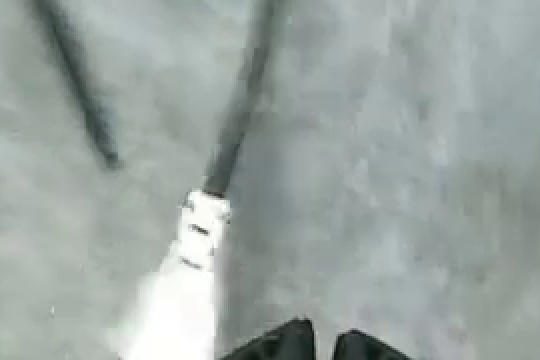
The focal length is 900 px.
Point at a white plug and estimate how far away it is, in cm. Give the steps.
Location: (167, 339)
Endpoints: (150, 274), (221, 312)
Size in the image = √((221 − 150)² + (312 − 274)²) = 81 px
Physical size ≈ 1.8 cm
Depth = focal length × physical size ÷ size in the image = 900 × 1.8 ÷ 81 = 20.0 cm
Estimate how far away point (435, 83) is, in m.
0.202
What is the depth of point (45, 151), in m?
0.193
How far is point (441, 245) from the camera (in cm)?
21.1
